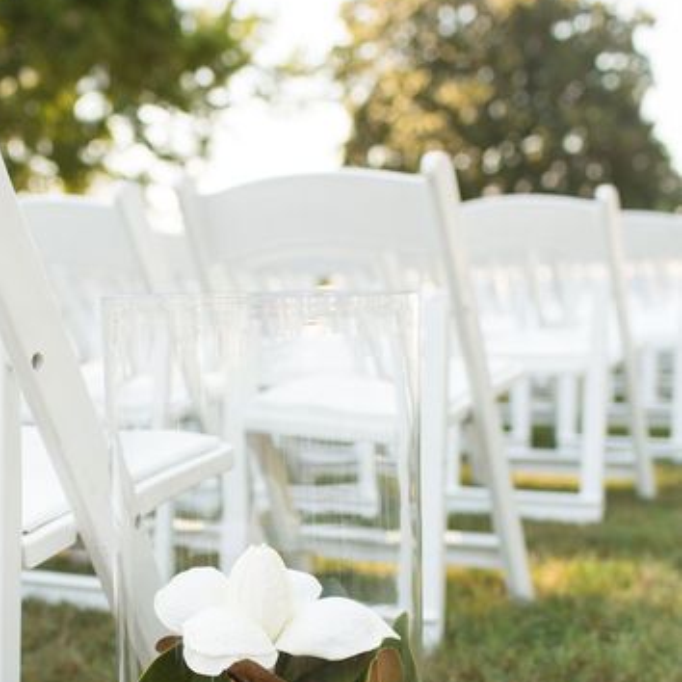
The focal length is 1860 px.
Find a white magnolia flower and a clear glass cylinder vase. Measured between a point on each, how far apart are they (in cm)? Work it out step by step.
White magnolia flower: pixel (262, 615), depth ≈ 158.2 cm
Clear glass cylinder vase: pixel (268, 655), depth ≈ 156.2 cm
Offset in the image plane ≈ 3.3 cm
Depth offset = 158.2 - 156.2 = 2.0 cm
Distance = sqrt(offset in the image plane^2 + depth offset^2) = sqrt(3.3^2 + 2.0^2) = 3.9 cm
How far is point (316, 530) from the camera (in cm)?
173.4
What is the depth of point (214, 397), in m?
1.82
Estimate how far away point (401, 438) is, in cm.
165.9
